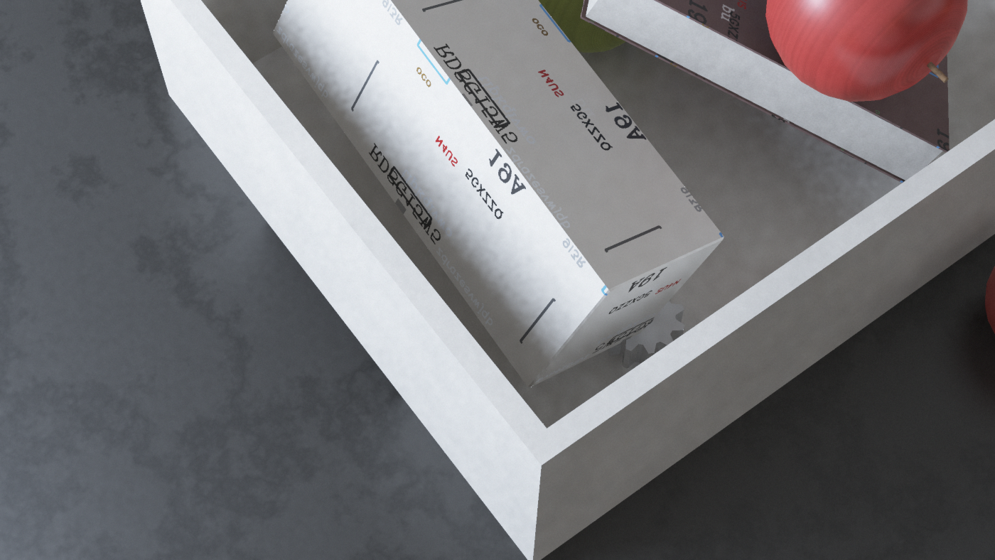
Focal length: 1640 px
Input: Kindly provide the distance between the point at (433,388) and the point at (562,307). (in inches)
Output: 2.6
Input: Checking: how far is the point at (256,77) from the point at (398,217) in inches?
Output: 5.1
Input: whether the point at (256,77) is farther from the viewer than the point at (398,217)
Output: no
